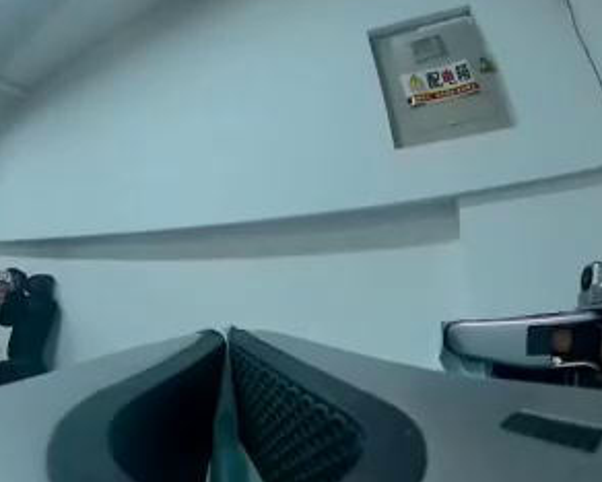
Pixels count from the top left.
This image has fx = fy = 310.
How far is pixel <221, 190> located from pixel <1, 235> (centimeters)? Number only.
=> 238.0
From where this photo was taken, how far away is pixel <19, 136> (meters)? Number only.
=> 2.051
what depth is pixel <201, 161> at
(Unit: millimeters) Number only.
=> 1400
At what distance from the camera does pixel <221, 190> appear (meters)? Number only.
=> 1.351
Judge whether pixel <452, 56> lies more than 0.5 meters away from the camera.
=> Yes.
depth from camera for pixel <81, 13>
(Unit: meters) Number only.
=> 1.471
